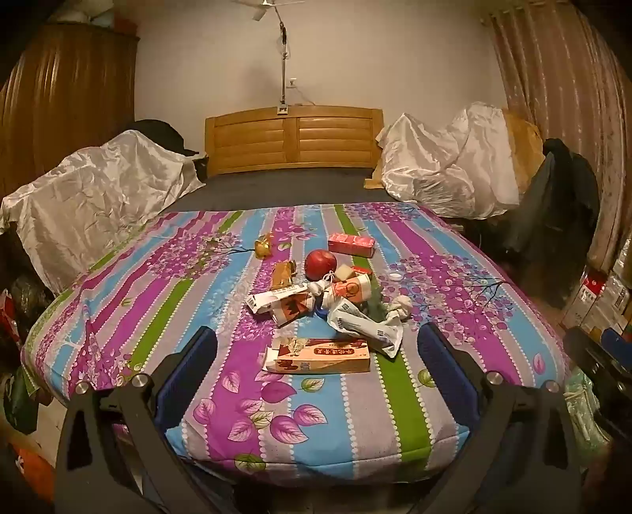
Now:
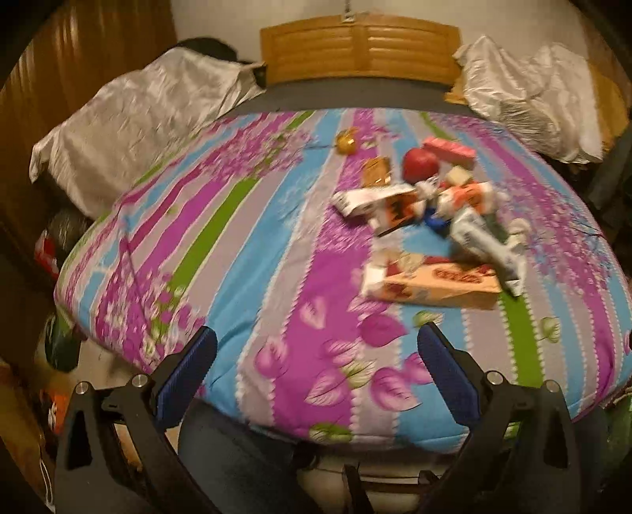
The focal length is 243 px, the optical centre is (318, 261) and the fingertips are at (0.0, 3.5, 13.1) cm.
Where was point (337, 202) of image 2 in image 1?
[249, 302]
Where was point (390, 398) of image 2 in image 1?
[285, 435]
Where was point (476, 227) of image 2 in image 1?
[347, 314]
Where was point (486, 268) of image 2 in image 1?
[360, 342]
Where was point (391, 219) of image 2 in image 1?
[287, 314]
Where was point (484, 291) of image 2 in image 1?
[356, 359]
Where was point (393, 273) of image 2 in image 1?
[283, 353]
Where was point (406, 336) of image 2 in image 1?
[295, 395]
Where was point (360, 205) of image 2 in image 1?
[264, 305]
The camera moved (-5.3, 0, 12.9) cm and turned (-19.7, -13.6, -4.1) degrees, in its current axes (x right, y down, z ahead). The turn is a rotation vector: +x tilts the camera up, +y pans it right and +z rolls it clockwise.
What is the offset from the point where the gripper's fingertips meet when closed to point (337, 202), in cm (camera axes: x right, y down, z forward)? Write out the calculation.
Match in image 1: (249, 302)
Lens distortion: too large to triangulate
Depth by eye ≈ 35.3 cm
Right of the camera ≈ 2.8 cm
Down from the camera ≈ -8.8 cm
Offset = (right, down, depth) − fingertips = (2.8, -8.8, 35.3) − (0.0, 3.5, 13.1) = (2.8, -12.3, 22.2) cm
Between the fingers? no
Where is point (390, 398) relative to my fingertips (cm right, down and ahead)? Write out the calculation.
Match in image 1: (285, 435)
Lens distortion: too large to triangulate
Depth by eye ≈ 19.0 cm
Right of the camera ≈ 6.6 cm
Down from the camera ≈ 12.5 cm
Offset = (right, down, depth) − fingertips = (6.6, 12.5, 19.0) − (0.0, 3.5, 13.1) = (6.6, 9.0, 5.9) cm
Between the fingers? no
